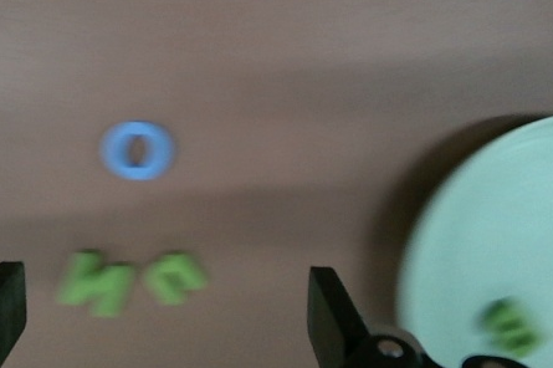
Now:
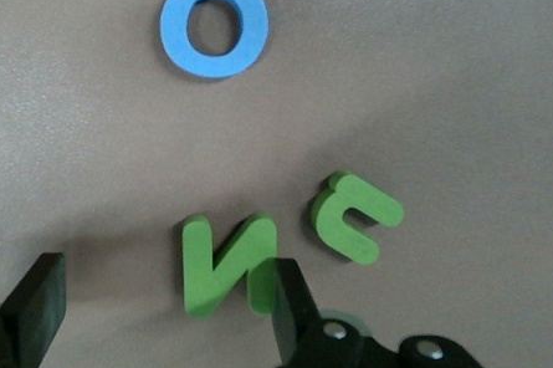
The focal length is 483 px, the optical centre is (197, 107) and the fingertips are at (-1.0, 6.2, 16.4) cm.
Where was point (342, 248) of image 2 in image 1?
[158, 291]
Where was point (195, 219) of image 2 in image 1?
[89, 252]
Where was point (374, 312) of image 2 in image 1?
[163, 333]
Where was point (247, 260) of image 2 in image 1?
[111, 285]
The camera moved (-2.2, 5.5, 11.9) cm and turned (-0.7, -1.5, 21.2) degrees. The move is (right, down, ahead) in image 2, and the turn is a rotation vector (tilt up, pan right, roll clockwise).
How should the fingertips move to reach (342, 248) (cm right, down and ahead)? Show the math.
In image 1: (158, 291)
Lens distortion: small
Corrected for the turn = (158, 291) rotated by (0.7, 1.5, -21.2) degrees = (238, 284)
Parallax in x = 238 - 342 = -104 px
Pixels from centre = 238 - 197 = 41 px
Depth = (focal length × move right - pixels from centre × move ahead) / parallax = (483 × (-2.2) - 41 × 11.9) / (-104) = (-1062.6 - 487.9) / (-104) = -1550.5 / (-104) = 14.9 cm
Right of the camera = (x - centre x) × depth / focal length = (342 - 197) × 14.9 / 483 = 4.5 cm
Down from the camera = (y - centre y) × depth / focal length = (248 - 107) × 14.9 / 483 = 4.3 cm
Offset = (right, down, depth) - fingertips = (4.5, 4.3, 14.9) - (-1.0, 6.2, 16.4) = (5.5, -1.9, -1.5) cm
Would closing now pinch that exact spot? no
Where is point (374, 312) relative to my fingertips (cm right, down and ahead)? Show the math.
In image 1: (163, 333)
Lens distortion: small
Corrected for the turn = (163, 333) rotated by (0.7, 1.5, -21.2) degrees = (258, 321)
Parallax in x = 258 - 374 = -116 px
Pixels from centre = 258 - 197 = 61 px
Depth = (focal length × move right - pixels from centre × move ahead) / parallax = (483 × (-2.2) - 61 × 11.9) / (-116) = (-1062.6 - 725.9) / (-116) = -1788.5 / (-116) = 15.4 cm
Right of the camera = (x - centre x) × depth / focal length = (374 - 197) × 15.4 / 483 = 5.6 cm
Down from the camera = (y - centre y) × depth / focal length = (312 - 107) × 15.4 / 483 = 6.5 cm
Offset = (right, down, depth) - fingertips = (5.6, 6.5, 15.4) - (-1.0, 6.2, 16.4) = (6.6, 0.3, -1.0) cm
Would closing now pinch that exact spot? no
